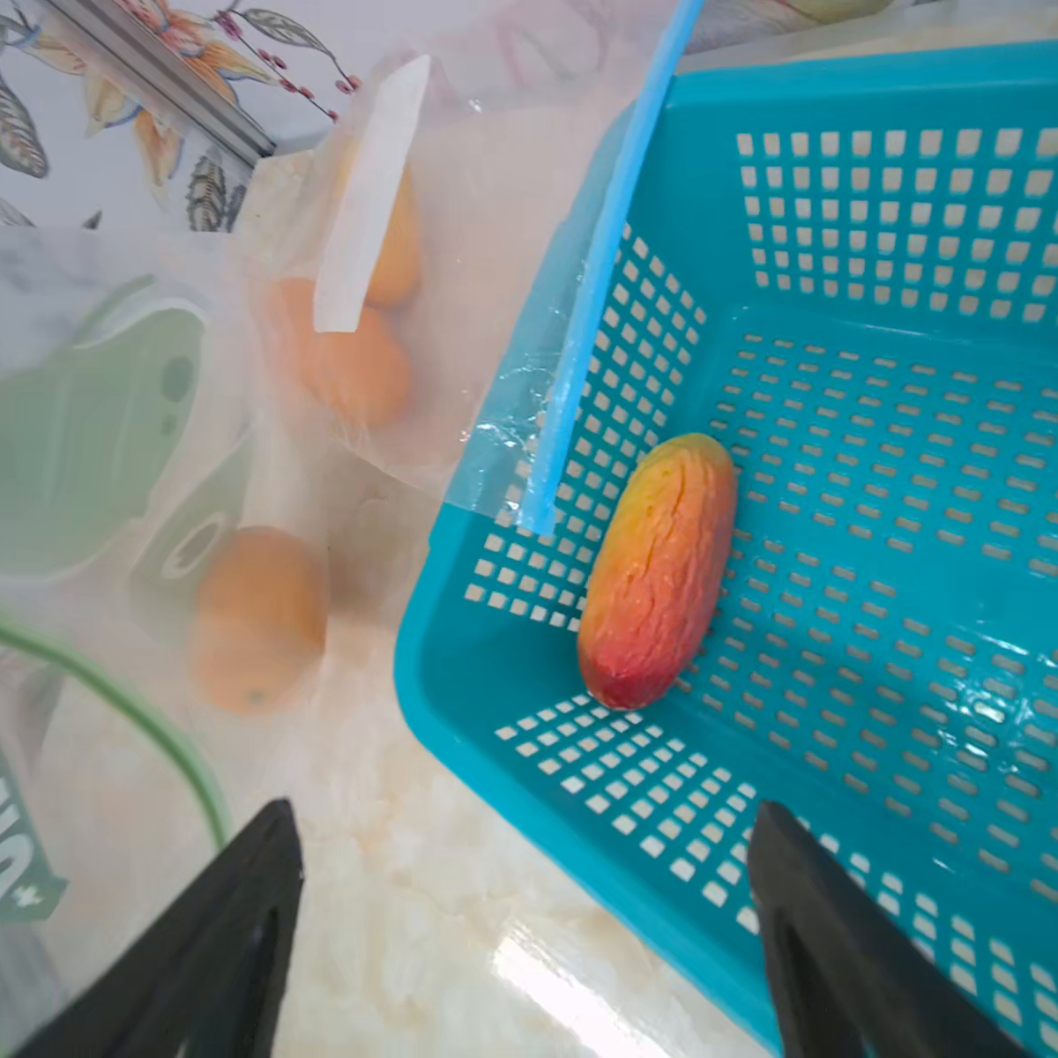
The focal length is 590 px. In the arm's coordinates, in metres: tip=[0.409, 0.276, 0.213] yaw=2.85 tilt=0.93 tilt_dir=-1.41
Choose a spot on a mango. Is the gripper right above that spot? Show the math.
Mango: pixel (659, 574)
Spot straight below the gripper: (764, 780)
Error right in the image ~ -0.023 m
Error up in the image ~ 0.074 m
Image right, in the arm's axes = (cos(yaw), sin(yaw)) = (cos(2.85), sin(2.85)) = (-0.958, 0.287)
Image up, in the arm's axes = (-sin(yaw), cos(yaw)) = (-0.287, -0.958)
Move = error right * image right + error up * image up = -0.023 * (-0.958, 0.287) + 0.074 * (-0.287, -0.958) = (0.001, -0.077) m
Target = tip + move = (0.409, 0.276) + (0.001, -0.077) = (0.410, 0.199) m
Length of the move = sqrt(0.001**2 + (-0.077)**2) = 0.077 m
Lined up (within 0.02 m)? 0.077 >= 0.02, so no
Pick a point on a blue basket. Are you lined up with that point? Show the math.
Blue basket: pixel (1036, 81)
Spot straight below the gripper: (764, 780)
Error right in the image ~ 0.117 m
Error up in the image ~ 0.181 m
Image right, in the arm's axes = (cos(yaw), sin(yaw)) = (cos(2.85), sin(2.85)) = (-0.958, 0.287)
Image up, in the arm's axes = (-sin(yaw), cos(yaw)) = (-0.287, -0.958)
Move = error right * image right + error up * image up = 0.117 * (-0.958, 0.287) + 0.181 * (-0.287, -0.958) = (-0.164, -0.140) m
Target = tip + move = (0.409, 0.276) + (-0.164, -0.140) = (0.245, 0.136) m
Length of the move = sqrt((-0.164)**2 + (-0.140)**2) = 0.216 m
Lined up (within 0.02 m)? 0.216 >= 0.02, so no
